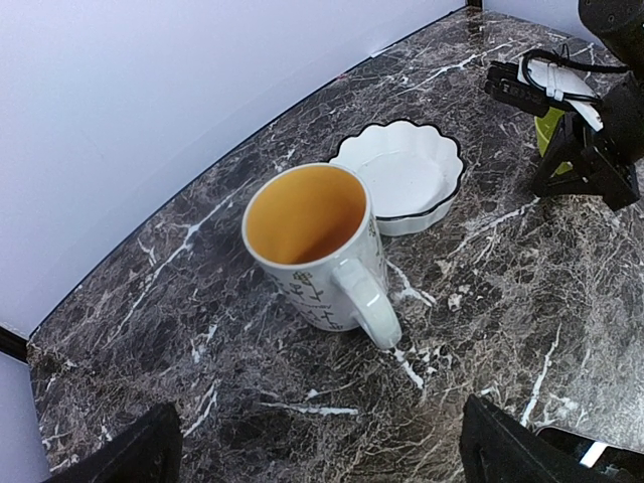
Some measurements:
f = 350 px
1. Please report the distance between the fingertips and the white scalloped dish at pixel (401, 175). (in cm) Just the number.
31.0
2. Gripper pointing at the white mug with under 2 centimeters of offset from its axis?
no
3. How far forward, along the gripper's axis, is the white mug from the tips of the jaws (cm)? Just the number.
19.7
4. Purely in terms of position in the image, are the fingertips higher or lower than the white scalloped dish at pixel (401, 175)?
lower
